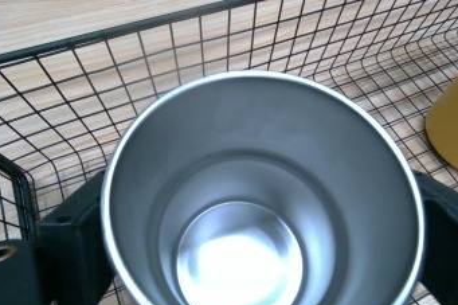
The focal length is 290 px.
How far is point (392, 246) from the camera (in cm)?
7.0
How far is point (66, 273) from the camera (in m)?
0.07
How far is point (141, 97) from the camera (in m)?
0.19
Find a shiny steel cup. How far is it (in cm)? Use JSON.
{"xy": [263, 227], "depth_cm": 13.4}
